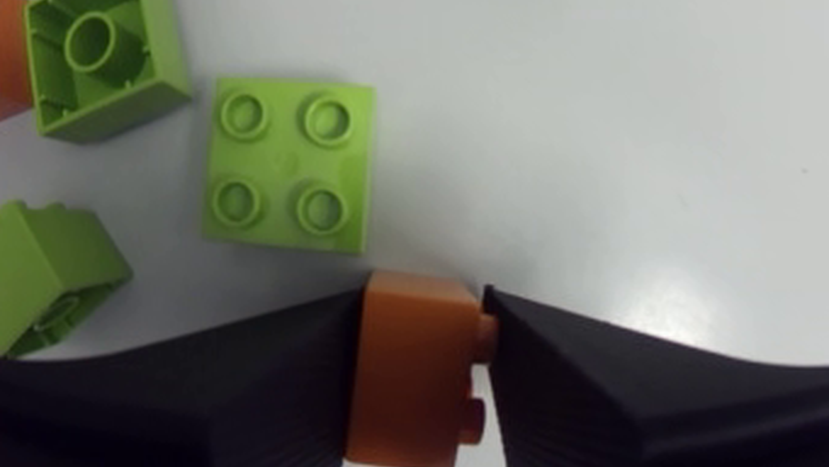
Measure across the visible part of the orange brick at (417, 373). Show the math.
Real size: about 1.9 cm
Edge pixels: (355, 365), (471, 381)
Apparent size = sqrt((471 - 355)^2 + (381 - 365)^2) = 117 px
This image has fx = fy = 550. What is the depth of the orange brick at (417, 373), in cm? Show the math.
Depth = focal length * real size / apparent size = 550 * 1.9 / 117 = 8.9 cm
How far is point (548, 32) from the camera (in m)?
0.12
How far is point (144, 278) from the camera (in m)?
0.11
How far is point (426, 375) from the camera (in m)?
0.09
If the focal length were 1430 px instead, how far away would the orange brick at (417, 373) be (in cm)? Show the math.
Depth = focal length * real size / apparent size = 1430 * 1.9 / 117 = 23.2 cm
